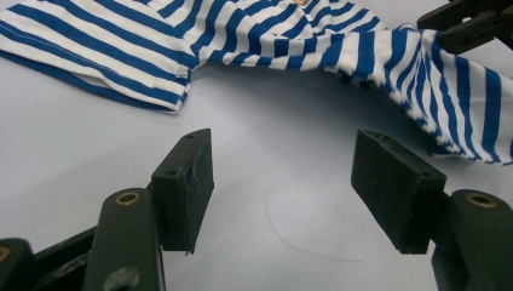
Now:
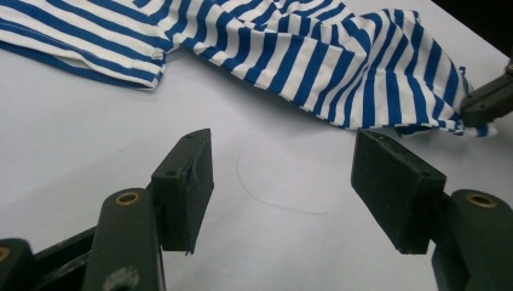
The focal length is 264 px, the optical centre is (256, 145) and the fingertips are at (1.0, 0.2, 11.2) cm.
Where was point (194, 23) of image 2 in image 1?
[222, 33]
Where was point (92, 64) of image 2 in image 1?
[112, 82]
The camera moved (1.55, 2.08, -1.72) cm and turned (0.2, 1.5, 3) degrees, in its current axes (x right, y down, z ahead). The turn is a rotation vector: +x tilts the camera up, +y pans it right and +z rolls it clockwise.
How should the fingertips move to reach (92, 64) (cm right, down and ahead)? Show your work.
Same point in image 1: (112, 82)
Lens distortion: small
Without the rotation = (112, 82) rotated by (-0.2, -1.5, -3) degrees = (100, 90)
Shift in y = 90 - 64 = 26 px
Pixels from centre = 90 - 145 = -55 px
Depth = (focal length * move down - pixels from centre * move ahead) / shift = (264 * 2.08 - (-55) * (-1.72)) / 26 = (549.12 - 94.6) / 26 = 454.52 / 26 = 17.5 cm
Right of the camera ≈ -11.0 cm
Down from the camera ≈ -5.5 cm
From the fingertips = (right, down, depth) - fingertips = (-11.0, -5.5, 17.5) - (1.0, 0.2, 11.2) = (-12.0, -5.7, 6.3) cm
If I closed now, would that point be between the fingertips? no
